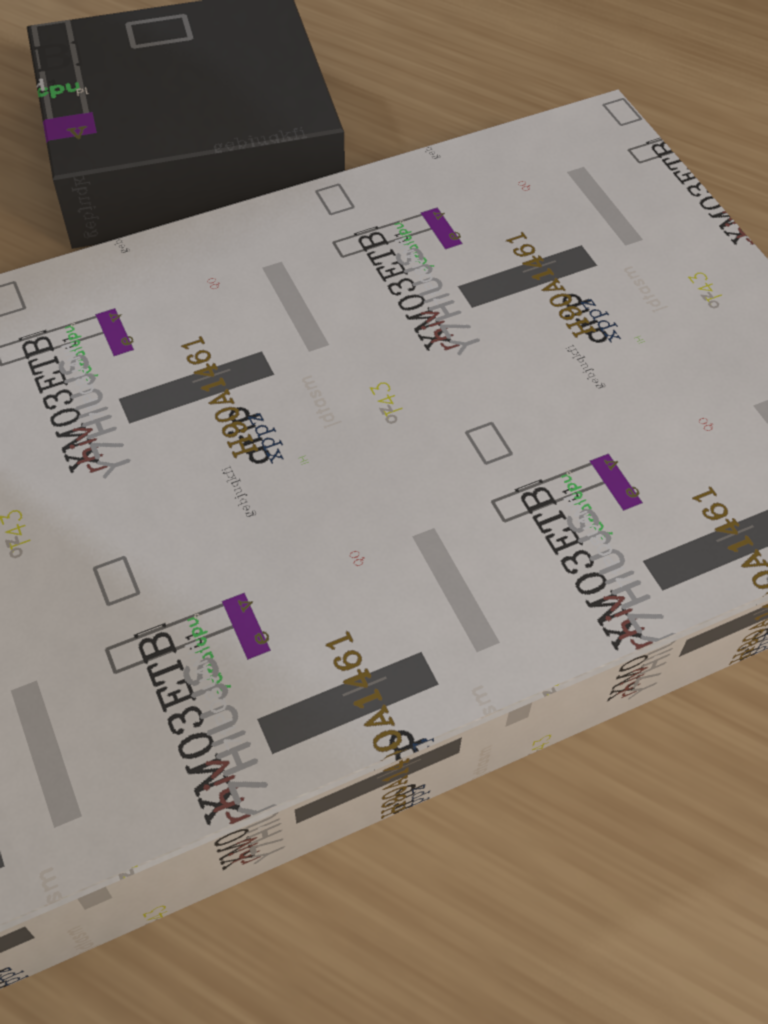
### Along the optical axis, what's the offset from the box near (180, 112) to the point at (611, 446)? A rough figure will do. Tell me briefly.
Just about -7 cm.

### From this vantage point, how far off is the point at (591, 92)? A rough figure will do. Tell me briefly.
Looks like 40 cm.

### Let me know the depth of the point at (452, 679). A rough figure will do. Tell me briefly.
Approximately 25 cm.

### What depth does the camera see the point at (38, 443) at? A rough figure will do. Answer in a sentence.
The point at (38, 443) sits about 28 cm away.

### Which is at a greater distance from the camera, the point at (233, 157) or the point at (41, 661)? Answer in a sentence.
The point at (233, 157) is the more distant one.

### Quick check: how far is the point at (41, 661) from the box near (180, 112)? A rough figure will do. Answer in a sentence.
The distance is about 18 cm.

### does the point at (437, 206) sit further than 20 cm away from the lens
Yes

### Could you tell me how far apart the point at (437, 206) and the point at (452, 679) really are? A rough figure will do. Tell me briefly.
~14 cm

